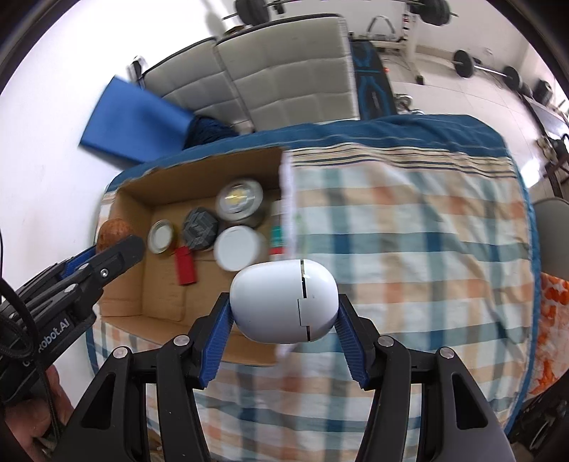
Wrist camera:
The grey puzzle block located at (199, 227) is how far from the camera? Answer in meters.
Around 0.336 meters
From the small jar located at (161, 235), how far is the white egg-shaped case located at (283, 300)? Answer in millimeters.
Around 344 millimeters
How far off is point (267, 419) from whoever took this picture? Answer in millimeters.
Around 261 millimeters
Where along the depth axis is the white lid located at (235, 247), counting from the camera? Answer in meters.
Around 0.298 meters
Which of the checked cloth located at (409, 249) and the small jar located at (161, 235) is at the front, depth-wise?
The checked cloth
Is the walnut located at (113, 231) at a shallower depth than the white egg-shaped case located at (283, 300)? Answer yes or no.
No
